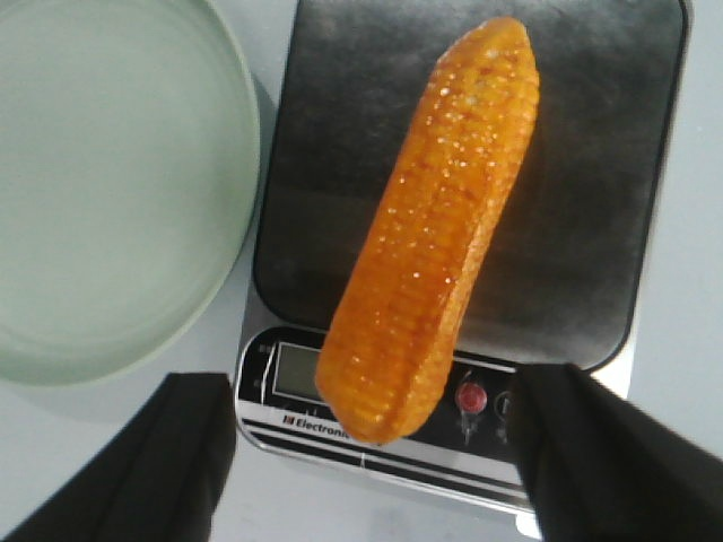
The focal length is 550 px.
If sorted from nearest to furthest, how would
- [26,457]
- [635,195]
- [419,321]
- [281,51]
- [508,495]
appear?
[419,321]
[635,195]
[508,495]
[281,51]
[26,457]

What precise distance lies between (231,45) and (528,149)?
4.94 inches

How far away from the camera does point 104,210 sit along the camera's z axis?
0.264 m

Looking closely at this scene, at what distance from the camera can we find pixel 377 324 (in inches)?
6.49

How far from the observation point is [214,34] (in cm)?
24.2

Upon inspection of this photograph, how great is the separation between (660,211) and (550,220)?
6.0 cm

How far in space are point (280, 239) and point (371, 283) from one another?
0.193 feet

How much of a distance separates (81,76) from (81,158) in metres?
0.040

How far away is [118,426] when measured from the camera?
26.8 centimetres

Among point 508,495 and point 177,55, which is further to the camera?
point 177,55

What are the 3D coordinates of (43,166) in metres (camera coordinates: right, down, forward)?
(-0.152, -0.044, 0.271)

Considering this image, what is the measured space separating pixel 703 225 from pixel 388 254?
13.6 cm

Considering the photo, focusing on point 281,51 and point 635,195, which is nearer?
point 635,195

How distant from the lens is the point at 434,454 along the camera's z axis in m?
0.214

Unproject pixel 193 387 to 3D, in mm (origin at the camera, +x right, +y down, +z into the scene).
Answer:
(-30, 24, 102)

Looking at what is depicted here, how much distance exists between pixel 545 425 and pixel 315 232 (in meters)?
0.126

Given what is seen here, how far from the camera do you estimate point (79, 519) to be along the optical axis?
2.76 inches

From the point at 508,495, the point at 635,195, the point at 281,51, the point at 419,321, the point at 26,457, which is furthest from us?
the point at 26,457

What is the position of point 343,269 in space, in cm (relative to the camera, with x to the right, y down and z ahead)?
(-0.5, 0.4, 20.8)

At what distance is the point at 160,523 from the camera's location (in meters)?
0.070

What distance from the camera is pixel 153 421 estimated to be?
9.2 cm

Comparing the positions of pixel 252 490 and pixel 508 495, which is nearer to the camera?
pixel 508 495

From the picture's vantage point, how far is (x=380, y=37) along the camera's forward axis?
0.679 ft
